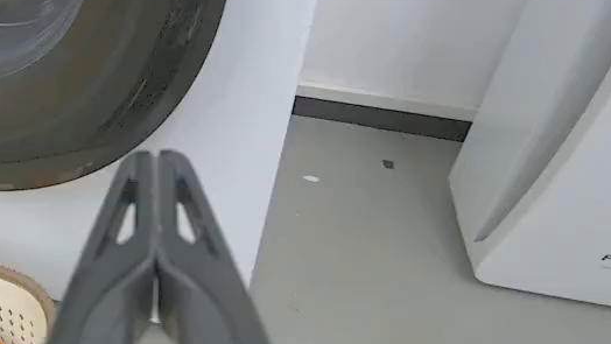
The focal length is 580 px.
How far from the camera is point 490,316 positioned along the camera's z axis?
0.822 m

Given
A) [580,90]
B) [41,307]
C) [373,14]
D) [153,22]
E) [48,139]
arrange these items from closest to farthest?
1. [153,22]
2. [48,139]
3. [41,307]
4. [580,90]
5. [373,14]

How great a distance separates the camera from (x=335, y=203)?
0.927 meters

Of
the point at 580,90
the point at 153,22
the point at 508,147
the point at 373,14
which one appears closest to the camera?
the point at 153,22

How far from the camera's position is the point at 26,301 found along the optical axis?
51.4 cm

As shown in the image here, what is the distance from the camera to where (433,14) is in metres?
0.957

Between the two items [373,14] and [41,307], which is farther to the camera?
[373,14]

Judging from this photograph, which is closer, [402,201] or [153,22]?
[153,22]

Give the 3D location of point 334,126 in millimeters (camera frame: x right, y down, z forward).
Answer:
(46, -83, 1086)

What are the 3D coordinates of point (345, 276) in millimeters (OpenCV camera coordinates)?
(48, 138, 820)

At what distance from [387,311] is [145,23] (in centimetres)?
53.7

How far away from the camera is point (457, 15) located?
0.959 metres

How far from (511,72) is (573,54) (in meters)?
0.142

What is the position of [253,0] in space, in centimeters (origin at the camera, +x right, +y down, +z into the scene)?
(-3.5, -12.0, 40.2)

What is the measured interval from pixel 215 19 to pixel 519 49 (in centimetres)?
53.2

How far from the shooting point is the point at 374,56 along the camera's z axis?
1.004 meters

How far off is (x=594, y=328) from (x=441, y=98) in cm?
40.3

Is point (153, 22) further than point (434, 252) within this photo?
No

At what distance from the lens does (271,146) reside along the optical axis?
485 millimetres

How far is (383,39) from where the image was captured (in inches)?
38.75

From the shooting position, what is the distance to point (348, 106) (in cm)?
106.1

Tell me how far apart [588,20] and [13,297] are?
630 millimetres

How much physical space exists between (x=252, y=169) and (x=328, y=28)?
527 millimetres
